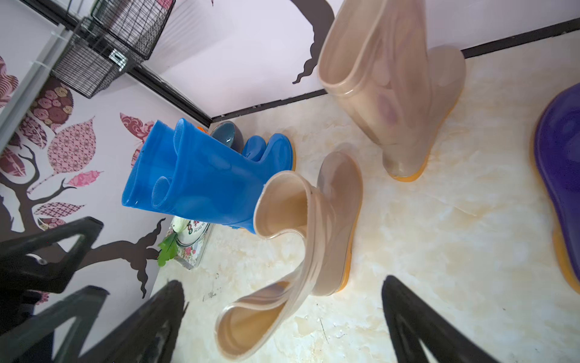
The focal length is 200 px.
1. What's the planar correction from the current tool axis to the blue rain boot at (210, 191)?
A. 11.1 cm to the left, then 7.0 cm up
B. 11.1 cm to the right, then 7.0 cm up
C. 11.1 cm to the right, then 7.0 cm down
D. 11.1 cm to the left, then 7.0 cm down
D
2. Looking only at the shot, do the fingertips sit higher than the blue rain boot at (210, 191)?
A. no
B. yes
A
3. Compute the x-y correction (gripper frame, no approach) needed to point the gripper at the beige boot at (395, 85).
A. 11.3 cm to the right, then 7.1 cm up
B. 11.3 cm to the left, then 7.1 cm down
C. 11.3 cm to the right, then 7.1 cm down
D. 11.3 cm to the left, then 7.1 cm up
A
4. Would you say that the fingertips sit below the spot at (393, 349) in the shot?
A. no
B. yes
A
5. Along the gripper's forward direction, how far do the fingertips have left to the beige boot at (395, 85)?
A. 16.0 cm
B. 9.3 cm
A
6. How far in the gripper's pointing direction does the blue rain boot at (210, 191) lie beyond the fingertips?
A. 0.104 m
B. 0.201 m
B
